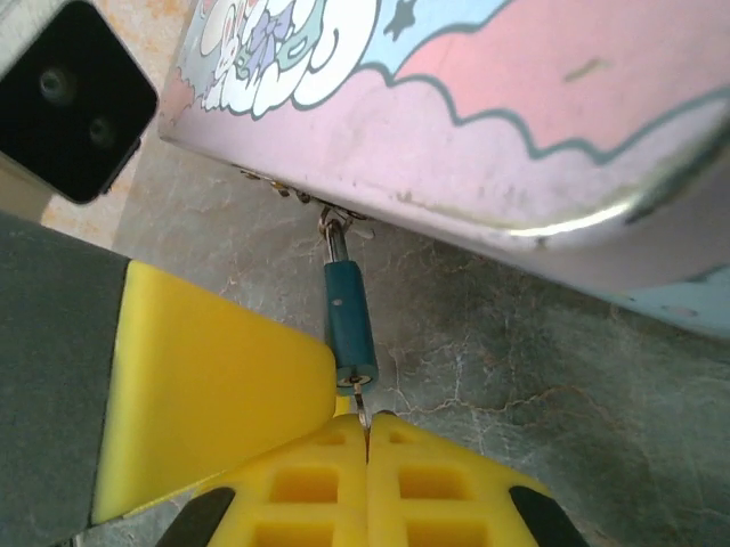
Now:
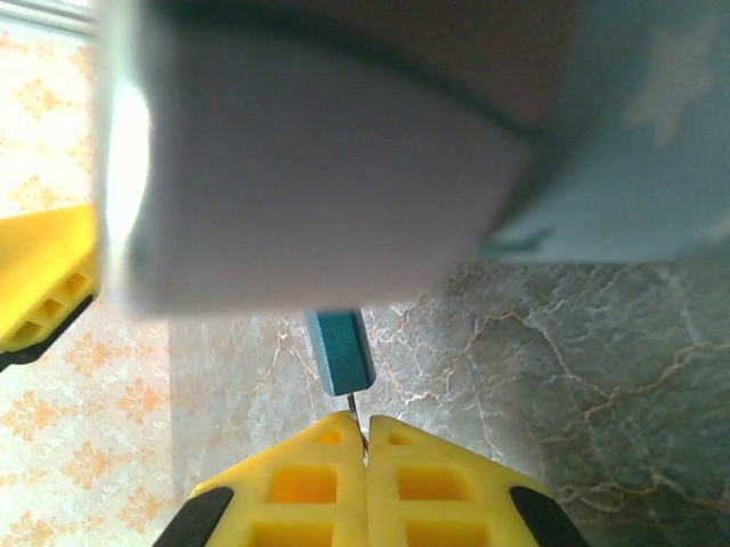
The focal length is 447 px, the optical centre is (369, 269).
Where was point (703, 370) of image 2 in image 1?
[452, 412]
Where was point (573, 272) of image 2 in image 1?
[422, 336]
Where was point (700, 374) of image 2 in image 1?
[450, 413]
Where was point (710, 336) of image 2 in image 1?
[461, 397]
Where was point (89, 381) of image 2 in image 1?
hidden
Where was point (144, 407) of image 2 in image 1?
hidden
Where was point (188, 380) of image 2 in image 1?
hidden
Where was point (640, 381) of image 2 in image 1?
[426, 407]
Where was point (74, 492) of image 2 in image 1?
out of view
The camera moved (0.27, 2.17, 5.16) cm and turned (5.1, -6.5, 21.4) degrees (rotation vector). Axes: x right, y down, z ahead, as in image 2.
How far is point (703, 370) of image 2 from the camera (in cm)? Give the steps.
Match in image 1: (452, 412)
Lens distortion: small
Without the rotation = (452, 412) rotated by (-5.1, 6.5, -21.4) degrees = (566, 409)
Disparity in x = 566 − 703 = -137 px
Pixels from centre = 566 − 369 = 197 px
Depth = (focal length × move right − pixels from centre × move ahead) / disparity = (447 × 0.27 − 197 × 5.16) / (-137) = (120.69 − 1016.52) / (-137) = -895.83 / (-137) = 6.5 cm
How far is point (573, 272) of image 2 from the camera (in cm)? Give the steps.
Match in image 1: (422, 336)
Lens distortion: small
Without the rotation = (422, 336) rotated by (-5.1, 6.5, -21.4) degrees = (504, 344)
Disparity in y = 344 − 272 = 72 px
Pixels from centre = 344 − 269 = 75 px
Depth = (focal length × move down − pixels from centre × move ahead) / disparity = (447 × 2.17 − 75 × 5.16) / 72 = (969.99 − 387) / 72 = 582.99 / 72 = 8.1 cm
